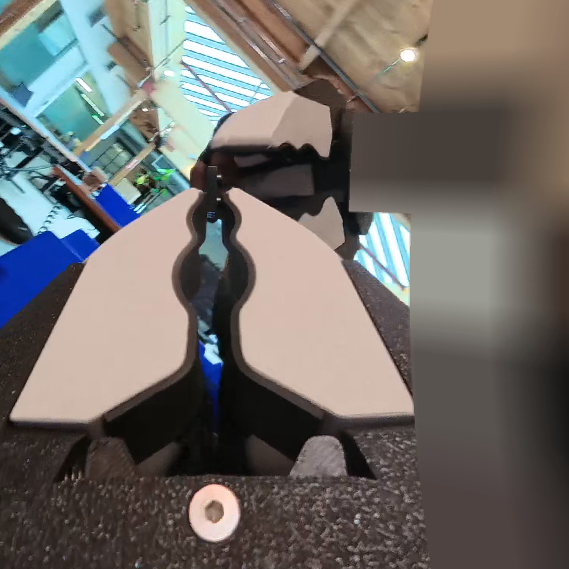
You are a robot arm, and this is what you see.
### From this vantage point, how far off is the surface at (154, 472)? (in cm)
28.6cm

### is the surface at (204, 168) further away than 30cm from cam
Nope

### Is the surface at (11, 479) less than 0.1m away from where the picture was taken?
Yep

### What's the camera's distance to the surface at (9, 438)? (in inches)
2.4in

